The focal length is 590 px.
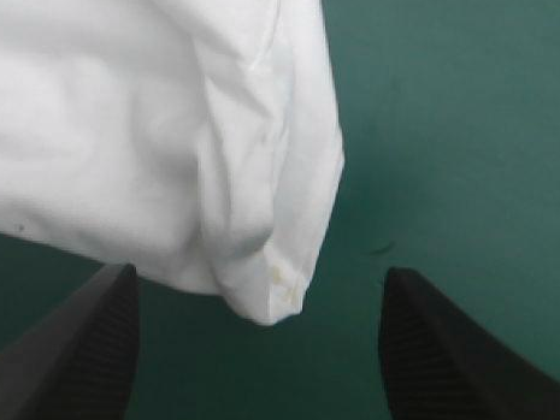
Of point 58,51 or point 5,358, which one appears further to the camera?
point 58,51

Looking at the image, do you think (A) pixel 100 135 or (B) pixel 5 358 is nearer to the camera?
(B) pixel 5 358

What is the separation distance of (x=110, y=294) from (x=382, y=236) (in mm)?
98

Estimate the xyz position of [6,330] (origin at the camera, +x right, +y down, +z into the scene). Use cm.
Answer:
(-8.5, 3.7, 18.6)

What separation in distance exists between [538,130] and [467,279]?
0.158 ft

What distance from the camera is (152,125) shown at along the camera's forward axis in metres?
0.164

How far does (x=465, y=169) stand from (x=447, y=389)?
0.321 ft

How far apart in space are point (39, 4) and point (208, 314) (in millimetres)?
103

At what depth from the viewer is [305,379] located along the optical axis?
0.190m

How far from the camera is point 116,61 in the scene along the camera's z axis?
0.162 m

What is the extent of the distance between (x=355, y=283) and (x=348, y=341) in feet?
0.060

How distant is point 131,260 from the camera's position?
0.171m

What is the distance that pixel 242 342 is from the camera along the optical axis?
187 mm

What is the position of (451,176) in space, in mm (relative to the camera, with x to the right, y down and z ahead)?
(50, -10, 177)

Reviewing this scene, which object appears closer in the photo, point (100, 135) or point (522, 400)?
point (522, 400)

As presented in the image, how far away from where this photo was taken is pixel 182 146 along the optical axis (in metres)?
0.161

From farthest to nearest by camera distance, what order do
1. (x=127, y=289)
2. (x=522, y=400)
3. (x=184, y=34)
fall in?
1. (x=184, y=34)
2. (x=127, y=289)
3. (x=522, y=400)

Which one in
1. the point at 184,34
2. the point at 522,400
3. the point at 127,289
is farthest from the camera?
the point at 184,34

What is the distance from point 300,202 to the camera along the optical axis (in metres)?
0.165

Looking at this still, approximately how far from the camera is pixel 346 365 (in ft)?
0.622

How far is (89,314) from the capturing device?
96 mm

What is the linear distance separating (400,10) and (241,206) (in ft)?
0.251

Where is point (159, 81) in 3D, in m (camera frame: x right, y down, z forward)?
(-0.033, -0.036, 0.162)
